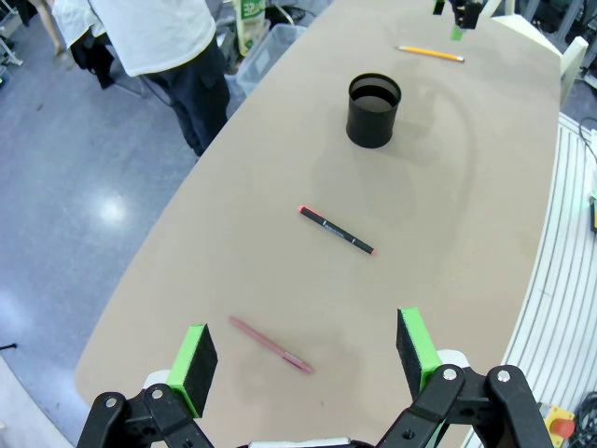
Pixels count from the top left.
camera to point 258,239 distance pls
around 0.53 m

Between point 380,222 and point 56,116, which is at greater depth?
point 56,116

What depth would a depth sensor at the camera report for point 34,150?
around 1.95 m

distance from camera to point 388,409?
around 0.42 m

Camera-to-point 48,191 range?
around 1.80 m

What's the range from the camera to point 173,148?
around 1.78 m

